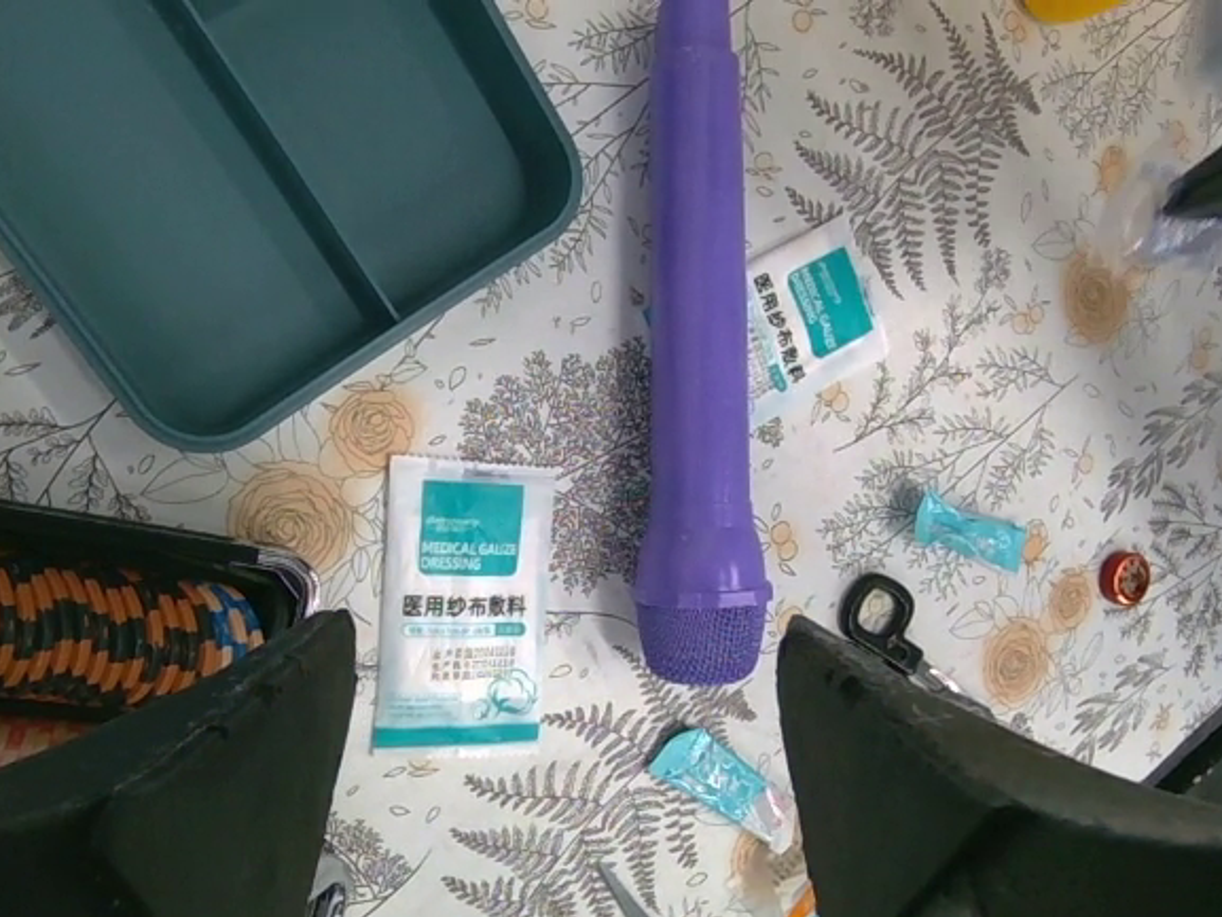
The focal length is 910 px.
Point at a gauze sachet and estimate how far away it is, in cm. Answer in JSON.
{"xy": [471, 513], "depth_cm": 31.2}
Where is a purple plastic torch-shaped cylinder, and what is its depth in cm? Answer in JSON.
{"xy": [702, 577], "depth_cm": 30.3}
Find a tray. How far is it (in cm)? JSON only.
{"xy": [253, 170], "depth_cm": 27.8}
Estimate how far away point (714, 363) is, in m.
0.31
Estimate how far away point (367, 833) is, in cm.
31.4
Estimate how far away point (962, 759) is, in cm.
8.6
